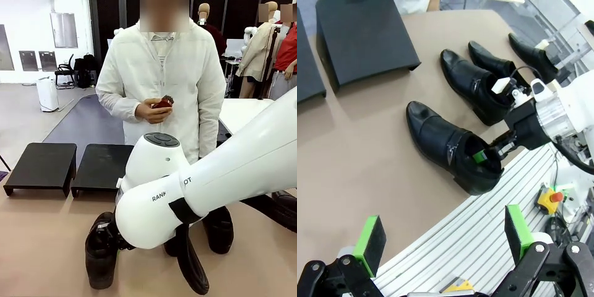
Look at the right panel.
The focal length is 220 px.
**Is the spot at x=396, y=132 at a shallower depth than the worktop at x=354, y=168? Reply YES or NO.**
NO.

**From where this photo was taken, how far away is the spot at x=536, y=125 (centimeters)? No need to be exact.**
39cm.

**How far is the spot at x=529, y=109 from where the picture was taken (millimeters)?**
391mm.

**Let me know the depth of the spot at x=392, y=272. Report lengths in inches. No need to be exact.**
21in.

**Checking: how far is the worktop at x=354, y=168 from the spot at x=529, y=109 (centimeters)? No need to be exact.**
37cm.

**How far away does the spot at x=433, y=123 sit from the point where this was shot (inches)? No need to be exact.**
19in.

